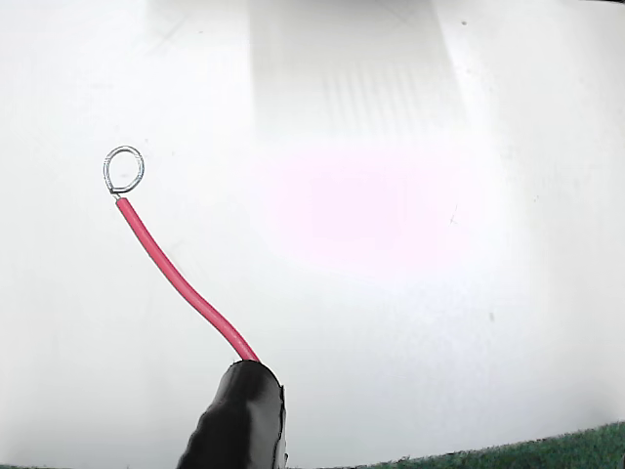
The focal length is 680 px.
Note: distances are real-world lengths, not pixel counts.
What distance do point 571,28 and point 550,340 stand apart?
0.543ft

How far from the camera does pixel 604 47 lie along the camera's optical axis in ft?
0.994

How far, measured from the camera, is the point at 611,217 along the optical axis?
0.263 m

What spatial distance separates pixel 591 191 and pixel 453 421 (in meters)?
0.115

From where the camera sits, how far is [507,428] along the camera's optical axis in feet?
0.746

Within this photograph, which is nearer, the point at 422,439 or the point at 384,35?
the point at 422,439

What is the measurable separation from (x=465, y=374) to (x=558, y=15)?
0.637ft

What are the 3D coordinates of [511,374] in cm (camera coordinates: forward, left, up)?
(23.6, -6.6, -5.1)

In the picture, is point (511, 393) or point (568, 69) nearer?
point (511, 393)

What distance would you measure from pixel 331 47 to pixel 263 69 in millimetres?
34

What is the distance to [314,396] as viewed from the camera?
0.771 feet

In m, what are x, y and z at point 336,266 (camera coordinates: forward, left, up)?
(0.256, -0.002, -0.011)

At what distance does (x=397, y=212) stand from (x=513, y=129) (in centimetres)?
6.7

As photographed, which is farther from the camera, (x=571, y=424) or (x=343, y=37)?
(x=343, y=37)

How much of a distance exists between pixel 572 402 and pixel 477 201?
0.090 metres

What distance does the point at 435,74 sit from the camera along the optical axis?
294mm

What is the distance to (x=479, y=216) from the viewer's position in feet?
0.865

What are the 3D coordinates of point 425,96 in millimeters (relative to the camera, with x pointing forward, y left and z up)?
(289, -41, 62)

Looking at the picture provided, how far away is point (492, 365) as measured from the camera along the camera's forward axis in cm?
23.8

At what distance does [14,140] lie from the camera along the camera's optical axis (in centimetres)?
28.6

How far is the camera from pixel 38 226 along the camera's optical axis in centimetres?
26.6
